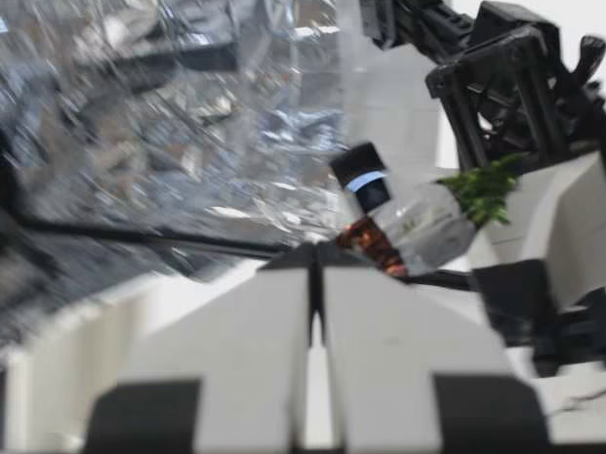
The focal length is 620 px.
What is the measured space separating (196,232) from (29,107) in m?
0.301

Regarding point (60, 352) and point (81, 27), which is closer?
point (81, 27)

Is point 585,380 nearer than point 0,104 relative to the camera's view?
Yes

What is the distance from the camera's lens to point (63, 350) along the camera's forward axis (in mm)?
1079

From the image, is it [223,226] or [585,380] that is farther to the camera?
[223,226]

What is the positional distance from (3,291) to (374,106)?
0.699 meters

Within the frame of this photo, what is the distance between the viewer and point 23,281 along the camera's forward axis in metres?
1.052

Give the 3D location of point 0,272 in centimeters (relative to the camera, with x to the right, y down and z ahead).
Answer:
(-50.1, 7.6, 104.9)

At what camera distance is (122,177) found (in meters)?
0.935

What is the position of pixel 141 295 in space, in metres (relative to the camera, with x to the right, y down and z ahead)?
(-0.260, 0.110, 1.011)

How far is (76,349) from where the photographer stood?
3.517 feet

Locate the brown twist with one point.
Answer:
(369, 244)

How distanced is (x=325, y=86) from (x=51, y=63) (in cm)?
38.8

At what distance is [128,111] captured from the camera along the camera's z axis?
890 millimetres

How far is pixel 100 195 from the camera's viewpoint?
95.7 centimetres

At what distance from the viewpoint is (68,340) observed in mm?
1072

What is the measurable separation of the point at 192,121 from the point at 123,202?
17.8cm

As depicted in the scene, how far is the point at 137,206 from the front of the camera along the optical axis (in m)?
0.949
